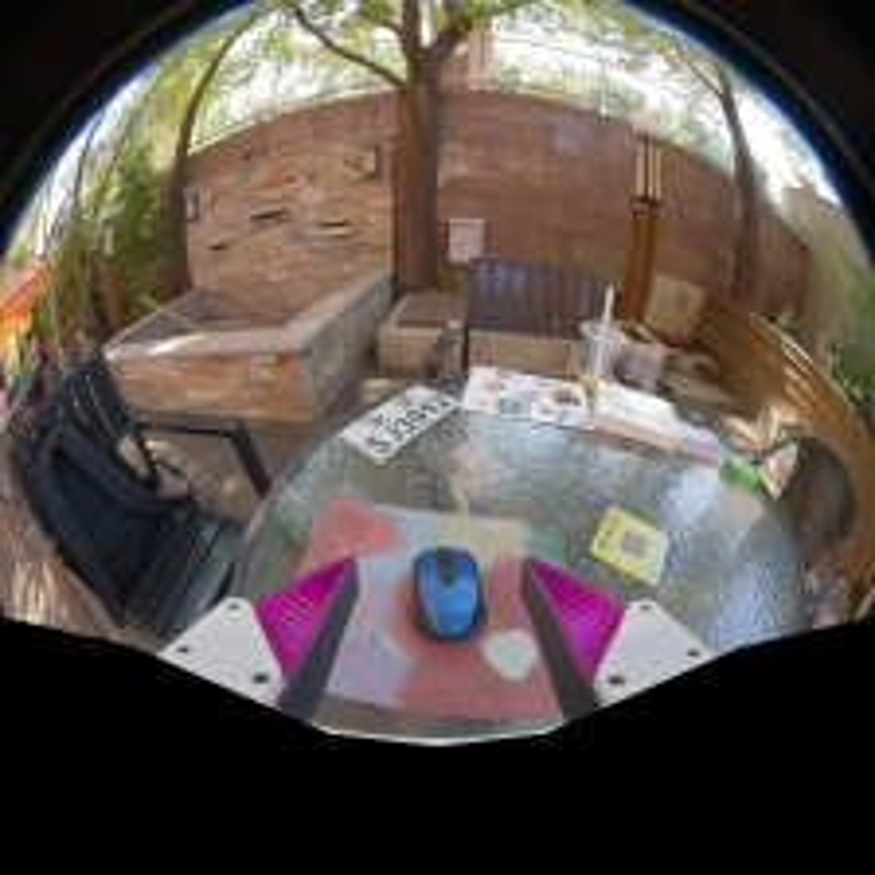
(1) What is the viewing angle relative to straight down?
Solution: 52 degrees
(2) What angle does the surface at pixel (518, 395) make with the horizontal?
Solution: 2 degrees
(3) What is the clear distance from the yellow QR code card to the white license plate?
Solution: 0.262 m
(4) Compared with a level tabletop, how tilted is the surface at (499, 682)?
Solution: 1 degree
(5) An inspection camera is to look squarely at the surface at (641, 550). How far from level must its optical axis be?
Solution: 90 degrees
